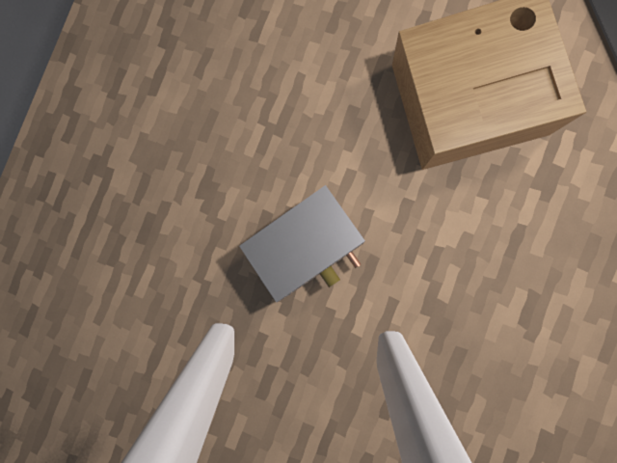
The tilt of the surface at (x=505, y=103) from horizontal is 0°.
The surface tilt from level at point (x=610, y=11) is 0°.
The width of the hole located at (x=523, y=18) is 0.02 m.
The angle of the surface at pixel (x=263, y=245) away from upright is 90°.
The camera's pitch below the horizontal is 82°.
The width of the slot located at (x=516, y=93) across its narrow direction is 0.03 m.
